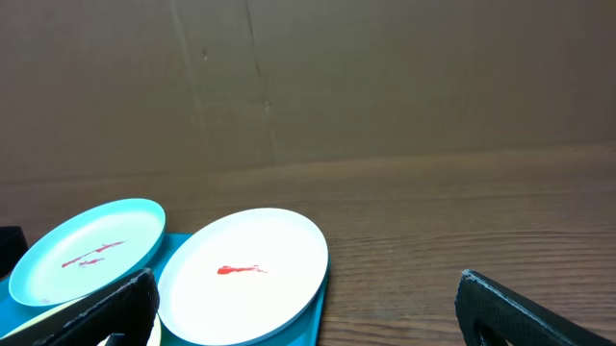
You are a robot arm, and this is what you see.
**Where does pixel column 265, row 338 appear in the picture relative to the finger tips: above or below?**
below

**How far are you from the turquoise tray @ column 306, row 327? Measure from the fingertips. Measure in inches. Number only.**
8.3

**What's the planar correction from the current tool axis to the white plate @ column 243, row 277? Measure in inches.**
left: 2.7, then down: 6.9

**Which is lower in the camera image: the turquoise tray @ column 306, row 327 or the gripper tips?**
the turquoise tray @ column 306, row 327

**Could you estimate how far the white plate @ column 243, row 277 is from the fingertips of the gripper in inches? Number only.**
10.5

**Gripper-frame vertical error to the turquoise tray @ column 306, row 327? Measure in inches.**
down: 6.8

